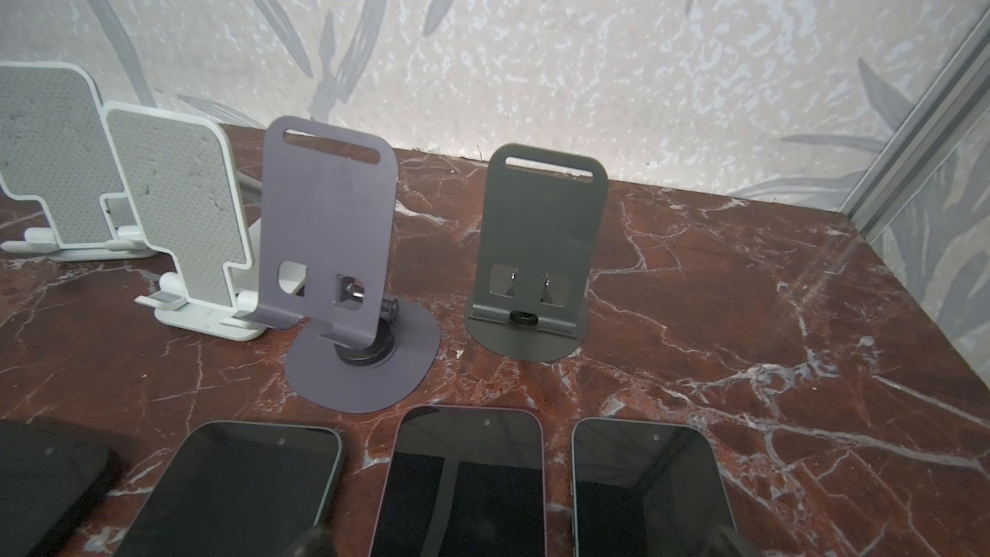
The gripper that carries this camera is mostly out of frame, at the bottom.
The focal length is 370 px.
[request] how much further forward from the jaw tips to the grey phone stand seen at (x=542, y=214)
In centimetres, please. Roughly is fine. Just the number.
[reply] 13
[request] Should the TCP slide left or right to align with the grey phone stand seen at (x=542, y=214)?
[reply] right
